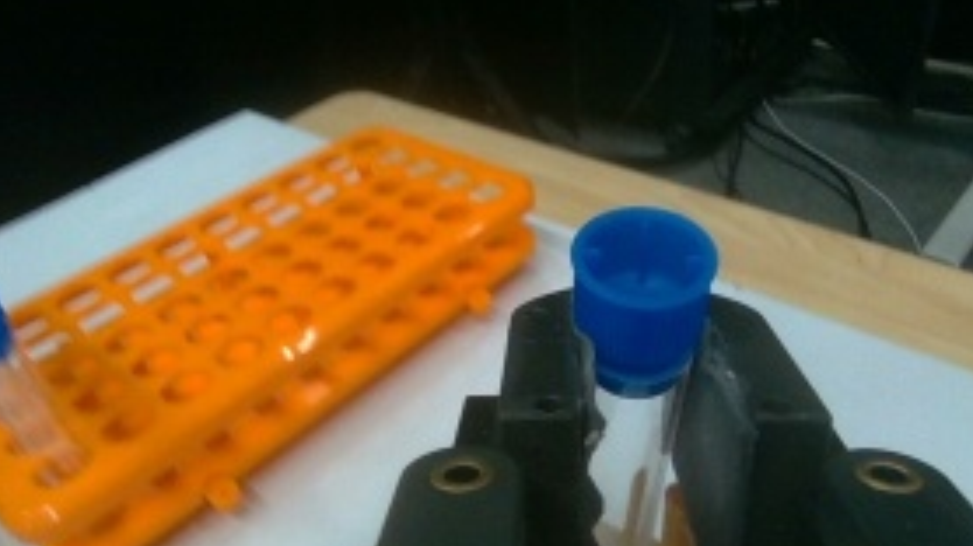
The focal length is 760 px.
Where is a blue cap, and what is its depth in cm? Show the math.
Location: (642, 250)
Edges: (644, 208), (644, 393)
Span in the image = 393 − 208 = 185 px
True span ≈ 2.1 cm
Depth = focal length × true span ÷ span in the image = 760 × 2.1 ÷ 185 = 8.6 cm
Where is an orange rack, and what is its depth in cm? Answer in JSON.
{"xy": [204, 344], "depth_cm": 28.6}
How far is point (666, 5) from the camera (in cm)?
140.2
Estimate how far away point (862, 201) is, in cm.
153.5
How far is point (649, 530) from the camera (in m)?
0.102
